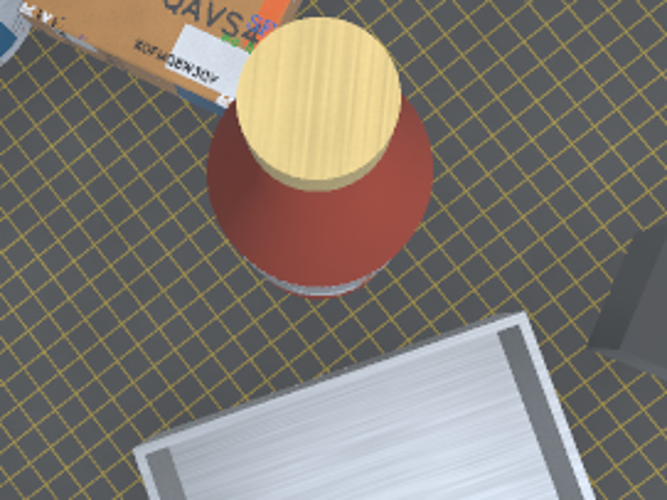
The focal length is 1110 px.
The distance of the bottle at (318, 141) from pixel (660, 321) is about 21.8 cm.
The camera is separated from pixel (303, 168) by 20.5 cm.
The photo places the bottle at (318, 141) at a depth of 20.6 cm.
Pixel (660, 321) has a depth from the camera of 38.9 cm.
